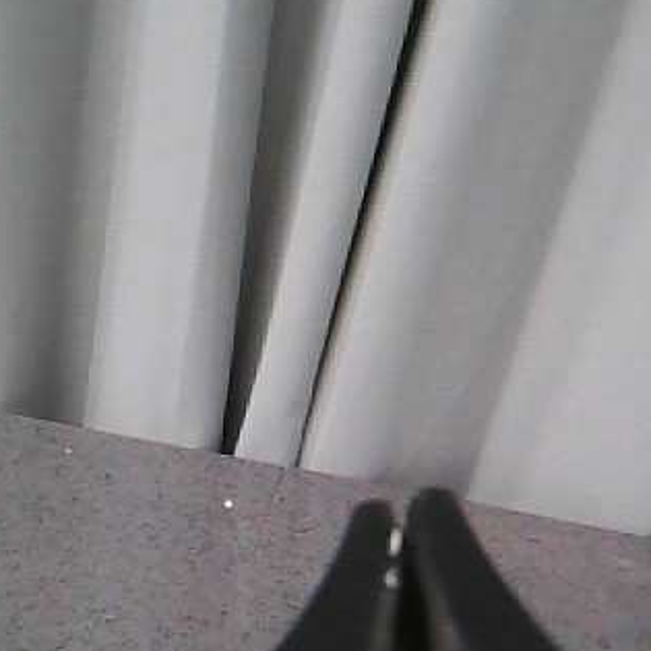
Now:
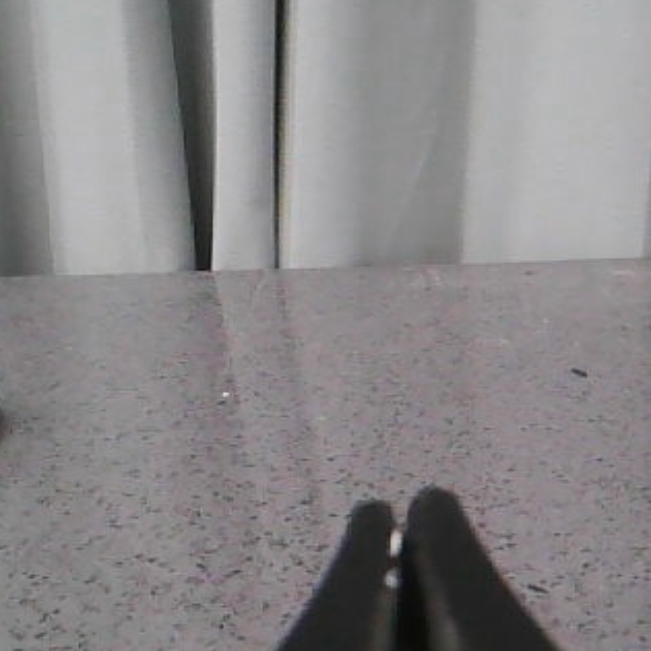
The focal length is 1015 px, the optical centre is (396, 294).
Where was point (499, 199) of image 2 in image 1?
[524, 439]
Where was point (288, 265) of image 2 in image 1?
[308, 468]
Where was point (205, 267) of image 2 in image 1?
[229, 453]
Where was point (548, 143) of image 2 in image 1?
[584, 409]
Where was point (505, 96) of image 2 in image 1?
[554, 352]
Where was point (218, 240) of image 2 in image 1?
[246, 433]
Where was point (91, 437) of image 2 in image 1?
out of view
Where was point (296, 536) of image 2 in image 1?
out of view
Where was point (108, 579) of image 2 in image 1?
out of view
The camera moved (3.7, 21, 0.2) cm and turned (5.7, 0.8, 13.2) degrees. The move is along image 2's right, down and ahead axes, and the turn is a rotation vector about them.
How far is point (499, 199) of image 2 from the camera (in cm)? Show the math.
In image 1: (524, 439)
Lens distortion: small
With the camera's turn undone = (524, 439) rotated by (-5.7, -0.8, -13.2) degrees = (554, 510)
Disparity in y = 510 − 199 = 311 px
Pixels from centre = 510 − 294 = 216 px
Depth = (focal length × move down − pixels from centre × move ahead) / disparity = (1015 × 21 − 216 × 0.2) / 311 = (21315 − 43.2) / 311 = 21271.8 / 311 = 68.4 cm
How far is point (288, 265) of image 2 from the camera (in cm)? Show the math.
In image 1: (308, 468)
Lens distortion: small
With the camera's turn undone = (308, 468) rotated by (-5.7, -0.8, -13.2) degrees = (346, 591)
Disparity in y = 591 − 265 = 326 px
Pixels from centre = 591 − 294 = 297 px
Depth = (focal length × move down − pixels from centre × move ahead) / disparity = (1015 × 21 − 297 × 0.2) / 326 = (21315 − 59.4) / 326 = 21255.6 / 326 = 65.2 cm
